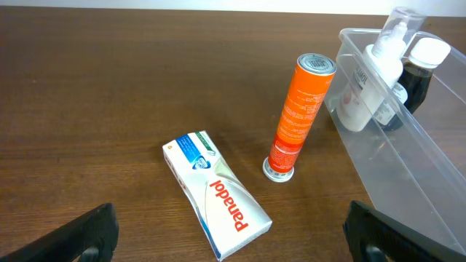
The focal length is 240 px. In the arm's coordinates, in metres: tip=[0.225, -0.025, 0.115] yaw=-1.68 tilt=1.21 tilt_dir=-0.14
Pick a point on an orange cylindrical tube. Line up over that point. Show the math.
Orange cylindrical tube: at (316, 68)
Going straight down, the gripper lands: below the image
Gap right in the image ≈ 0.056 m
Gap up in the image ≈ 0.101 m
Image right, in the arm's axes = (cos(yaw), sin(yaw)) = (cos(-1.68), sin(-1.68)) = (-0.109, -0.994)
Image up, in the arm's axes = (-sin(yaw), cos(yaw)) = (0.994, -0.109)
Move = gap right × image right + gap up × image up = 0.056 × (-0.109, -0.994) + 0.101 × (0.994, -0.109) = (0.094, -0.067) m
Goal = tip + move = (0.225, -0.025) + (0.094, -0.067) = (0.319, -0.092) m
Distance to move = √(0.094² + (-0.067)²) = 0.115 m
Lined up to begin with (within 0.02 m)? 0.115 ≥ 0.02, so no
